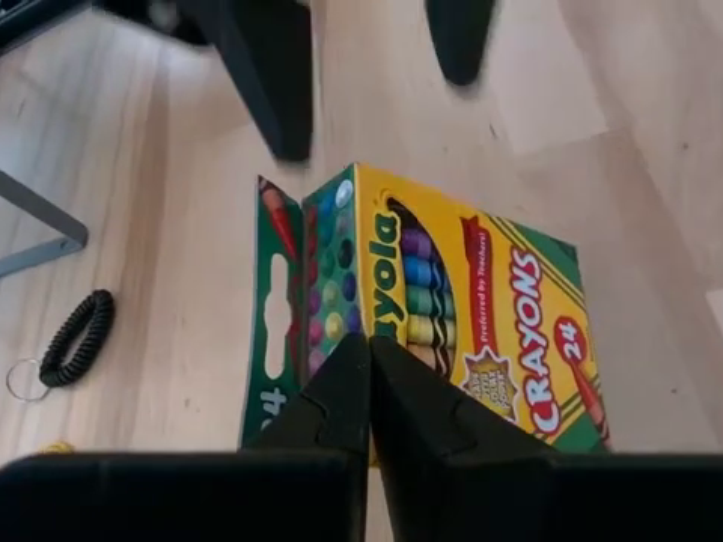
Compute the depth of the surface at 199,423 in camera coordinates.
~22.5 centimeters
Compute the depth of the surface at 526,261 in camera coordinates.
~15.3 centimeters
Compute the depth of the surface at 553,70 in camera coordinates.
~24.1 centimeters
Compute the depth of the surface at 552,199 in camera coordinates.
~21.2 centimeters
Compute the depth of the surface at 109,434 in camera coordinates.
~24.0 centimeters
